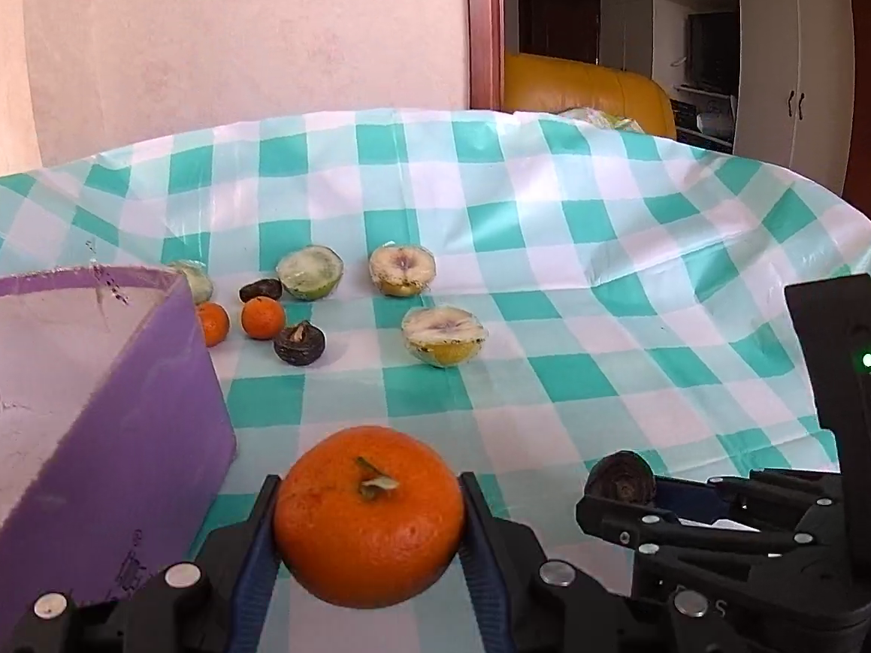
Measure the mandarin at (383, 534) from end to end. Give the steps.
True size: about 4.1 cm
Endpoints: (303, 454), (433, 583)
Size in pixels = sqrt((433 - 303)^2 + (583 - 454)^2) = 183 px
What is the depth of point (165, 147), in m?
0.478
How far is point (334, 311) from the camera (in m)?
0.420
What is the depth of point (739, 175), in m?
0.380
